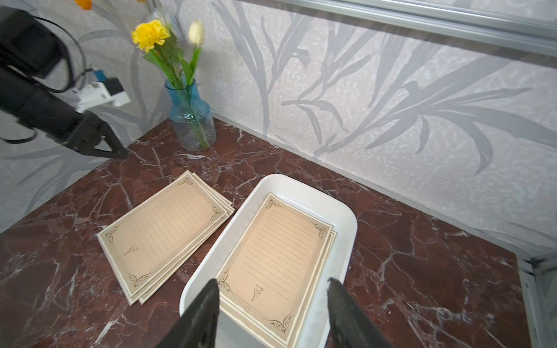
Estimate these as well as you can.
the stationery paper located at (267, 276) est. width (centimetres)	19.5
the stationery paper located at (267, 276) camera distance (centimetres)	43.1
